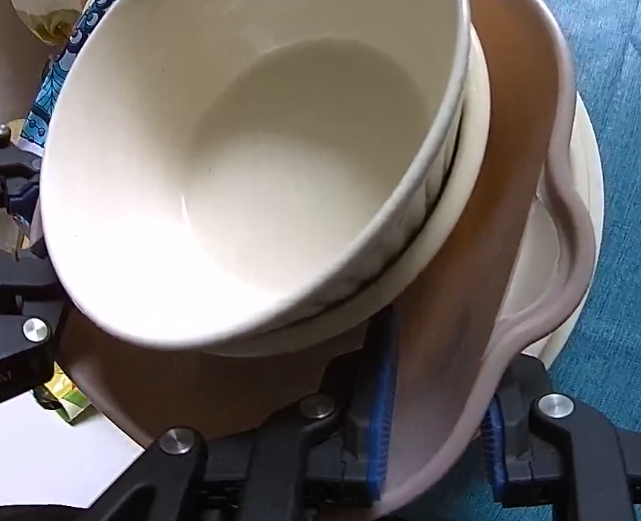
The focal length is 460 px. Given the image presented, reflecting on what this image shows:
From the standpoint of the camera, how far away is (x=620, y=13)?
0.499 ft

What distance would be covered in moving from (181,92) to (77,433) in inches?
45.57

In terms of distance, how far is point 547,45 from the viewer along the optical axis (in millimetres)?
85

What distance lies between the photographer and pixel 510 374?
0.084 m

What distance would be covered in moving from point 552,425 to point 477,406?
14 millimetres

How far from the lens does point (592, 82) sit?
0.154m

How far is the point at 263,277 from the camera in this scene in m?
0.126

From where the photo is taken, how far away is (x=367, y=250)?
0.073 meters

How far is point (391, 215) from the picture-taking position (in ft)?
0.226

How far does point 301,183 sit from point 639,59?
15.5cm

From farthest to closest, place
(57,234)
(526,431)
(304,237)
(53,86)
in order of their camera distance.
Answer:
(53,86), (304,237), (57,234), (526,431)

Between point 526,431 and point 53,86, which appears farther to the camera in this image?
point 53,86

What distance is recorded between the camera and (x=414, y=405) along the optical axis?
9.0 centimetres

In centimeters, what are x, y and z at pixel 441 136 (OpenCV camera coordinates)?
(1.9, -1.9, 6.7)

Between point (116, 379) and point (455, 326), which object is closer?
point (455, 326)

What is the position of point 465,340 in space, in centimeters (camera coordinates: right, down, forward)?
(2.8, 1.6, 8.6)

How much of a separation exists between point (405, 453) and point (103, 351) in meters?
0.091

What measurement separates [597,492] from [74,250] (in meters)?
0.118

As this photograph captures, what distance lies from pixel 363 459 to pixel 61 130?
113mm

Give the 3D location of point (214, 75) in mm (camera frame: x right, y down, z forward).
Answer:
(-38, -60, 142)

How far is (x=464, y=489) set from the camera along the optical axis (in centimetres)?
15.1

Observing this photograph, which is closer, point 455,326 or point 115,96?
point 455,326

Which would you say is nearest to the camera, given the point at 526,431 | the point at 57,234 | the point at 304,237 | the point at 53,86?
the point at 526,431
